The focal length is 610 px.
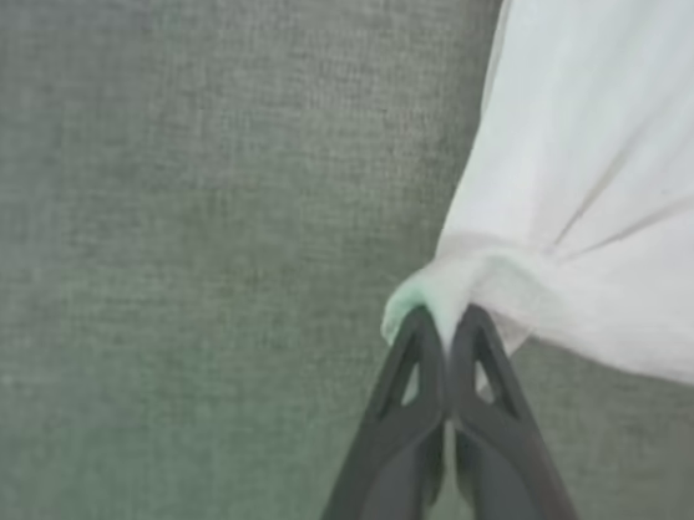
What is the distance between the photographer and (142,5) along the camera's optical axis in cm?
13.8

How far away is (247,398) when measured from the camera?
5.87 inches

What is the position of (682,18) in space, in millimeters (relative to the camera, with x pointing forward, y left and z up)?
(141, -85, 62)

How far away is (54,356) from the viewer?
0.145 metres

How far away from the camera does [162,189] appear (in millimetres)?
137

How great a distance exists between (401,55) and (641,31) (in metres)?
0.062

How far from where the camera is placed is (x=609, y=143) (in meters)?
0.145

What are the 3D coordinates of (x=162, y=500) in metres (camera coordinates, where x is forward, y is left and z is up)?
(0.150, 0.041, -0.054)

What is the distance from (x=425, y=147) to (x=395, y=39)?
26 millimetres

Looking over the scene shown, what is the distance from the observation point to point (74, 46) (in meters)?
0.137

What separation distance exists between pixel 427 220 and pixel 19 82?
0.090 m

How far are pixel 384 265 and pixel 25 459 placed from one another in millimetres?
88

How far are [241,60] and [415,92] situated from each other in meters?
0.039

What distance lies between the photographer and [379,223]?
0.139 m

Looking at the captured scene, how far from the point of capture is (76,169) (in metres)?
0.138

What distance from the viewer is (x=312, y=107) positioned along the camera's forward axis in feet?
0.449

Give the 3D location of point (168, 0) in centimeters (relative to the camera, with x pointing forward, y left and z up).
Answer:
(13.8, 3.8, 5.7)
